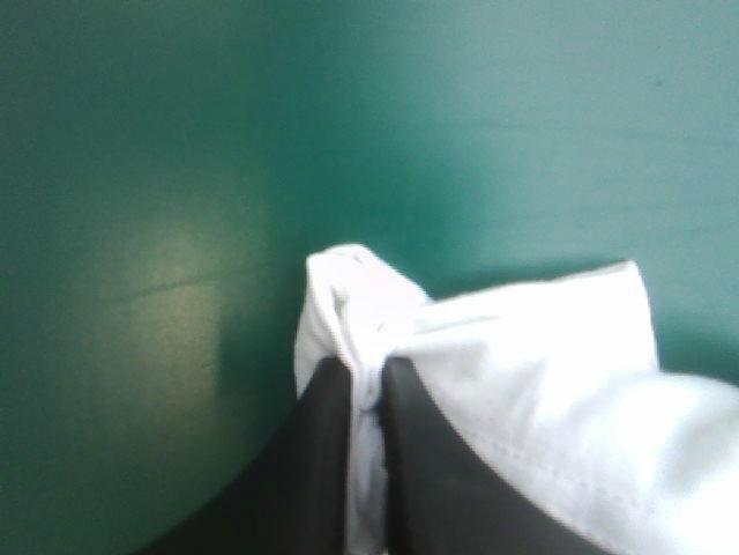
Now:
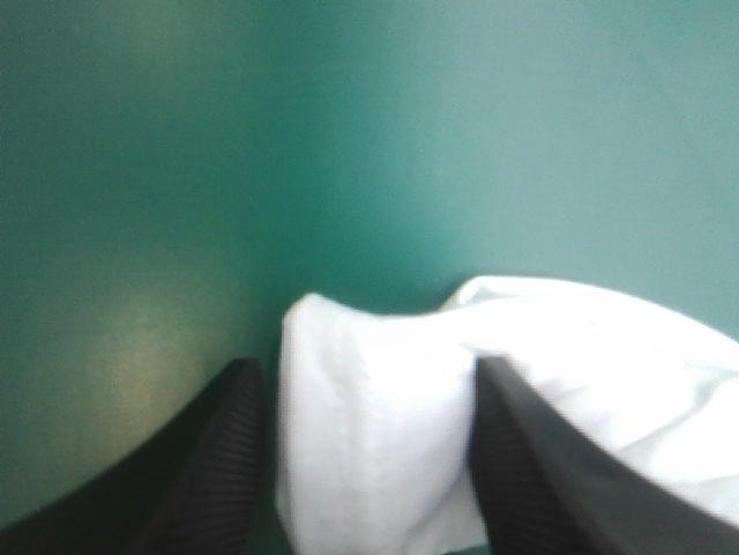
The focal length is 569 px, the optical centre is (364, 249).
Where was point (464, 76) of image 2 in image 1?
out of view
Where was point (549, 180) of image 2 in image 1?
out of view
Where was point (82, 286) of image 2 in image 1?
[104, 94]
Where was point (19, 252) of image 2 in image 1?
[33, 62]
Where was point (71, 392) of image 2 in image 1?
[106, 210]
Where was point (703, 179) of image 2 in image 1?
out of view
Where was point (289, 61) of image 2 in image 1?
out of view
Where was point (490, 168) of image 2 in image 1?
out of view
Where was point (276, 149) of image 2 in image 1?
out of view
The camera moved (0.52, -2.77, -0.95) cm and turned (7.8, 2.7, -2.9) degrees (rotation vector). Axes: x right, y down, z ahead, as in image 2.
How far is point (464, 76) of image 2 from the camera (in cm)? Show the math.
In image 1: out of view, so can't triangulate
Depth: about 12.9 cm
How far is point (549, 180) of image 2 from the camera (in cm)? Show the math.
In image 1: out of view, so can't triangulate
Depth: about 12.8 cm
